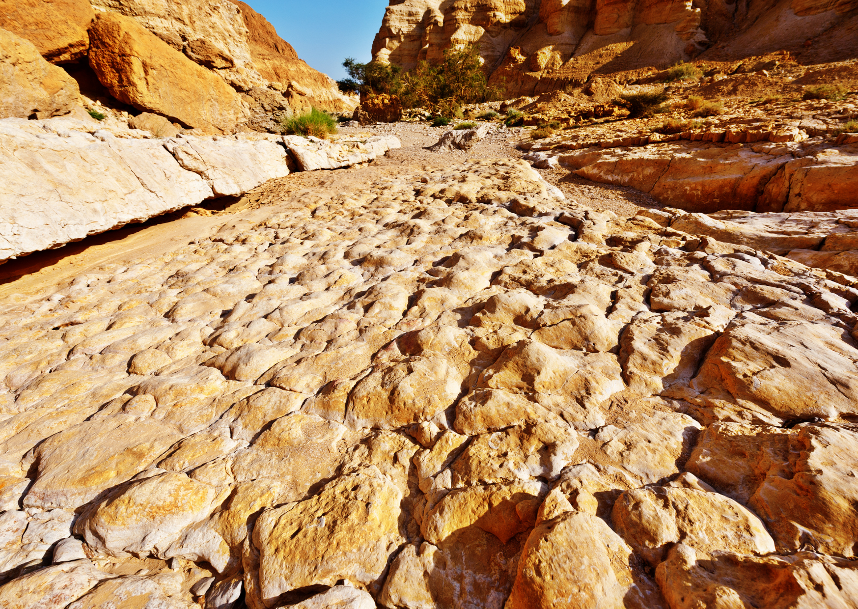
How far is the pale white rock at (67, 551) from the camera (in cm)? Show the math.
Edges: (51, 562), (86, 555)
Actual size ≈ 12.0 cm
Apparent size = √((86 − 51)² + (562 − 555)²) = 36 px
Focal length ≈ 360 px
Distance = focal length × actual size ÷ apparent size = 360 × 12.0 ÷ 36 = 120.0 cm
